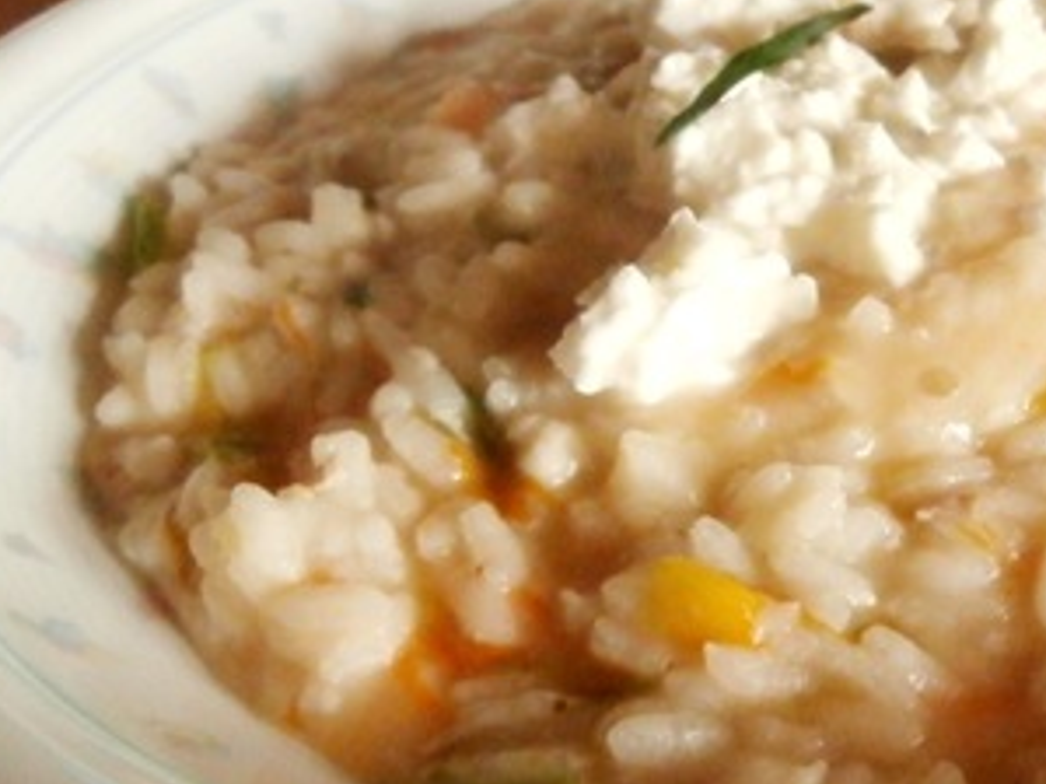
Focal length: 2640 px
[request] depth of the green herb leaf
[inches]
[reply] 11.6
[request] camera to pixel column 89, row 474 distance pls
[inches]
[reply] 11.2
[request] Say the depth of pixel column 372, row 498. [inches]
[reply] 10.7
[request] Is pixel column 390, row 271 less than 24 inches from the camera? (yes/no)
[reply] yes
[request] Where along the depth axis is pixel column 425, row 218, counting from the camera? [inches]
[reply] 11.9
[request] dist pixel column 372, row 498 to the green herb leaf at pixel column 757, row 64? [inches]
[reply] 2.5
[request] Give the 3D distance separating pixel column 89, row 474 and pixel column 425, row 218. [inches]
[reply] 1.9
